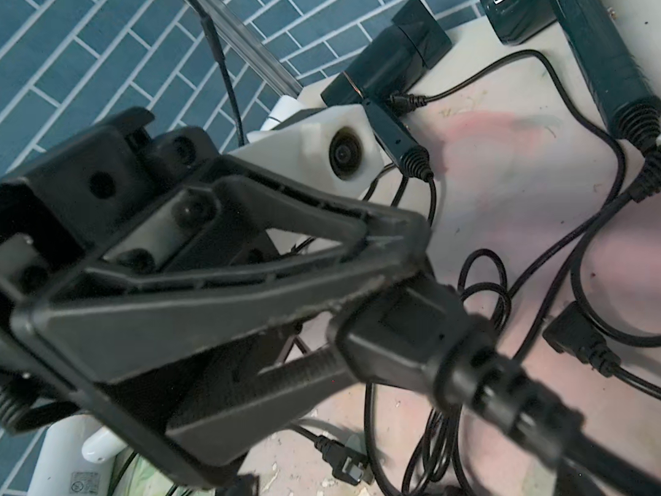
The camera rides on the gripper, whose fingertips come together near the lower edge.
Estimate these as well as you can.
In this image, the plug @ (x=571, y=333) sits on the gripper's right.
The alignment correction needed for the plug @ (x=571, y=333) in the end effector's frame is 9.5 centimetres to the right and 5.1 centimetres down.
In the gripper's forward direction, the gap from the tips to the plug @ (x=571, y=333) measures 11.9 centimetres.
